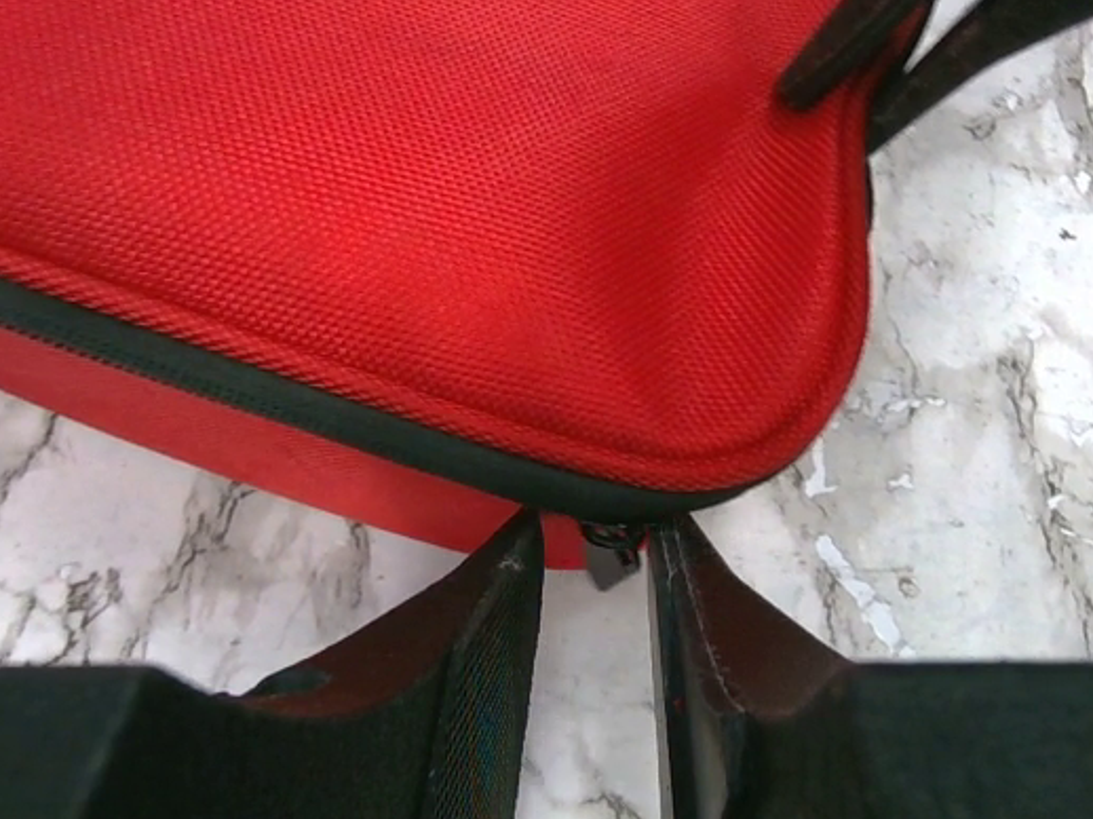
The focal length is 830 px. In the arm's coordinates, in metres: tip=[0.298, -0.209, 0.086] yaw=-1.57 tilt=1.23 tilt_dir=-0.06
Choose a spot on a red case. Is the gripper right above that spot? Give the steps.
Red case: at (414, 222)
Where the gripper would land: (596, 527)
Offset right in the image ~ -0.033 m
Offset up in the image ~ 0.042 m
Image right, in the arm's axes = (cos(yaw), sin(yaw)) = (cos(-1.57), sin(-1.57)) = (0.001, -1.000)
Image up, in the arm's axes = (-sin(yaw), cos(yaw)) = (1.000, 0.001)
Move = offset right * image right + offset up * image up = -0.033 * (0.001, -1.000) + 0.042 * (1.000, 0.001) = (0.042, 0.033) m
New position = tip + move = (0.298, -0.209) + (0.042, 0.033) = (0.340, -0.176) m
Length of the move = sqrt(0.042**2 + 0.033**2) = 0.053 m
Lined up (within 0.02 m)? 0.053 >= 0.02, so no
